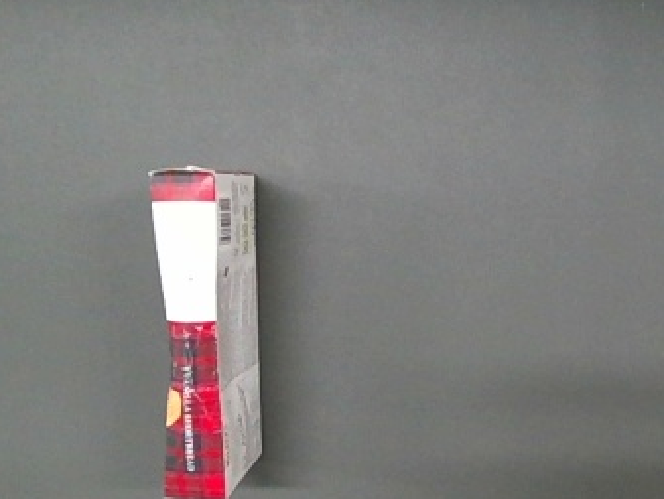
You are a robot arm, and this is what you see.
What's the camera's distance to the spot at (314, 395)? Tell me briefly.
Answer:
Around 22.0 in.
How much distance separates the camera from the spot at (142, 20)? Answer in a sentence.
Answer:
I'd estimate 21.8 in.
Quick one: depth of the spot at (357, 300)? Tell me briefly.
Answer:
Looks like 21.6 in.
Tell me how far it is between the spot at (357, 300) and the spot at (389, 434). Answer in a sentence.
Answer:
The distance is about 4.0 in.
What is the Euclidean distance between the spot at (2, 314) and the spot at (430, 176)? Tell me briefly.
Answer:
Around 12.7 in.
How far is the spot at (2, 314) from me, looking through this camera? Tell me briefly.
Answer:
23.0 in, roughly.
